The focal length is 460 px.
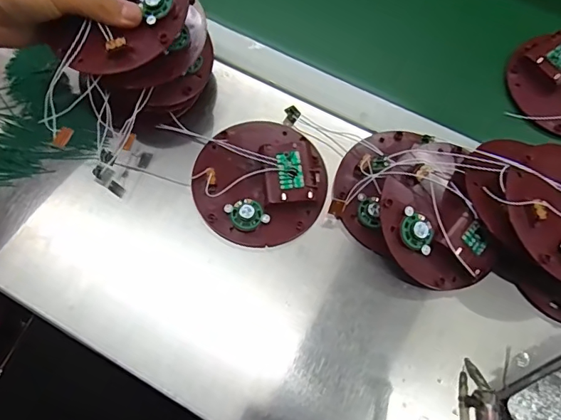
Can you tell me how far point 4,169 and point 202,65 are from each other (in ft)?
0.699

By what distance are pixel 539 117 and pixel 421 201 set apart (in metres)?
0.168

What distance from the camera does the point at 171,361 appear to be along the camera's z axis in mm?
365

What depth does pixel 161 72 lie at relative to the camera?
1.270 ft

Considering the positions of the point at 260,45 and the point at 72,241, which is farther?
the point at 260,45

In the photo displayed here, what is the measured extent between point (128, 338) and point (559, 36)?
50.1cm

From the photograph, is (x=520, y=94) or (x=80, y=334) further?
(x=520, y=94)

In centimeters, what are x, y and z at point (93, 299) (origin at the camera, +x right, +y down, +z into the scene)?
(-16.2, 7.7, 38.1)

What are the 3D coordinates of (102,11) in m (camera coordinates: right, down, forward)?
(-0.139, -0.154, 0.351)

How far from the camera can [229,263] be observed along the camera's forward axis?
0.393 m

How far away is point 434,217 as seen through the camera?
0.385 metres

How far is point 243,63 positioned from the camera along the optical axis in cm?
45.7

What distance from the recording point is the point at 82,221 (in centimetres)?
40.2

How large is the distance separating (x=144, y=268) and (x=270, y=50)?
26.1 cm

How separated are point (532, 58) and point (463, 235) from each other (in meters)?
0.217

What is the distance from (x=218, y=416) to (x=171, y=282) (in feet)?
0.380

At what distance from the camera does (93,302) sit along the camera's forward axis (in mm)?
380

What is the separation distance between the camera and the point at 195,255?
1.291 ft

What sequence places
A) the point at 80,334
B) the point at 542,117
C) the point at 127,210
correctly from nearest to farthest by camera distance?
the point at 80,334 < the point at 127,210 < the point at 542,117

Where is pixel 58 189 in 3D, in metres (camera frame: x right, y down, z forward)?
(-0.206, -0.018, 0.410)

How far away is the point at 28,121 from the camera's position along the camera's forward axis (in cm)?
43.8

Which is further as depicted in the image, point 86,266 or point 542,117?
point 542,117

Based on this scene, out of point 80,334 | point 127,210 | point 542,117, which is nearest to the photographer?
point 80,334
